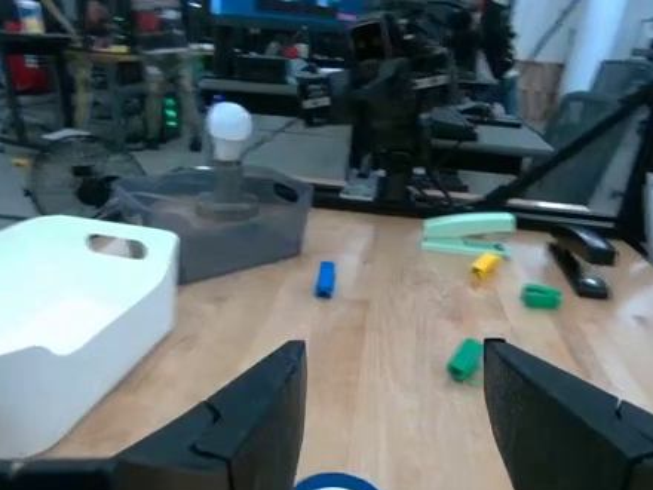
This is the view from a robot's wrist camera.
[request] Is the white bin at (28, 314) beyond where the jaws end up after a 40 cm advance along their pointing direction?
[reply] No.
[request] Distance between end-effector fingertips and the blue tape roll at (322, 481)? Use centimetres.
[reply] ~17.6 cm.
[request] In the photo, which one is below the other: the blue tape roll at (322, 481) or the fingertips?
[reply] The blue tape roll at (322, 481).
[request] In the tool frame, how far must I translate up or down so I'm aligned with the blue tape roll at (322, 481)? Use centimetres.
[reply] 13.8 cm down.
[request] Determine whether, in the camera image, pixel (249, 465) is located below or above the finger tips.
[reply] Below.
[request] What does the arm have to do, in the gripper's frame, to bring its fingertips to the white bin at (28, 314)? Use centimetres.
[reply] 28.7 cm to the left, 11.9 cm down and 27.6 cm forward.
